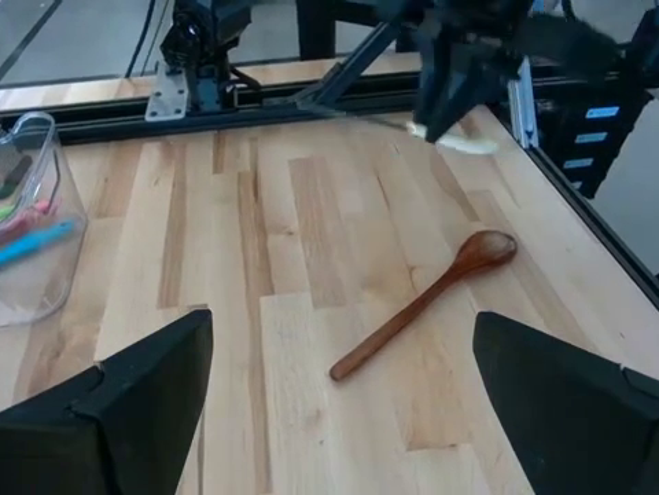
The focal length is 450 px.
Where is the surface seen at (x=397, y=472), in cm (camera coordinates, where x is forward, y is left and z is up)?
(28.0, -4.2, -14.1)

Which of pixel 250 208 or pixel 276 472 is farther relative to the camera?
pixel 250 208

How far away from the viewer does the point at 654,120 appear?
83.14 inches

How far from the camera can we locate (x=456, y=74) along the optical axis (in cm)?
33.8

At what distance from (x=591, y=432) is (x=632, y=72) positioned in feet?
2.329

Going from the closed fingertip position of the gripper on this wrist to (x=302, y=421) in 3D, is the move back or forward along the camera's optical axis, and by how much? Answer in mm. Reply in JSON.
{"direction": "forward", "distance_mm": 192}

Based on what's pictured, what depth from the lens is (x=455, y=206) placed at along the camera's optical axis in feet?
1.501

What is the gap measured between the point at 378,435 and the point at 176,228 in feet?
0.892

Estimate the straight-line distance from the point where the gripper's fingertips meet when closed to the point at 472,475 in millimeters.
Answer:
226

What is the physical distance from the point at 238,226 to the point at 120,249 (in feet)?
0.375

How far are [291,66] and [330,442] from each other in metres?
0.563

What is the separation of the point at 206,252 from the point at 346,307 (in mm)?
143

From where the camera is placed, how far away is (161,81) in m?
0.572

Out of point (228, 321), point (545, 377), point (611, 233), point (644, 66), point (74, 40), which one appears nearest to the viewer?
point (545, 377)

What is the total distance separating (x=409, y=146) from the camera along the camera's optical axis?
0.534 meters

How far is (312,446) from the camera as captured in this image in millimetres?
290

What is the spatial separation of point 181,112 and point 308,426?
420 millimetres

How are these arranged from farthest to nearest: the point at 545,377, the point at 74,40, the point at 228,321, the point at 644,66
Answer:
the point at 74,40
the point at 644,66
the point at 228,321
the point at 545,377

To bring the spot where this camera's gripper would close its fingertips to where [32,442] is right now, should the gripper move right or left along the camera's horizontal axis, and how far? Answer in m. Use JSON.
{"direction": "left", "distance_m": 0.036}

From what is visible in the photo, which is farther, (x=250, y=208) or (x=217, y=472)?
(x=250, y=208)

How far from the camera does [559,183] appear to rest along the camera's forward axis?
0.485 meters

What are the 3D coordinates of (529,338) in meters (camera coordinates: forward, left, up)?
(0.089, -0.039, -0.018)

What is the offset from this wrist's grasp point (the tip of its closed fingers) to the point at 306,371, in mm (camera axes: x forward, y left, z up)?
(218, 21, -72)

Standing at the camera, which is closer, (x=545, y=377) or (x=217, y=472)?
(x=545, y=377)

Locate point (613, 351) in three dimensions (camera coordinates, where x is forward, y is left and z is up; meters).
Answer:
(0.342, -0.212, -0.078)

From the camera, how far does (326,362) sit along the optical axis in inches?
13.12

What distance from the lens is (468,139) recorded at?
1.791 ft
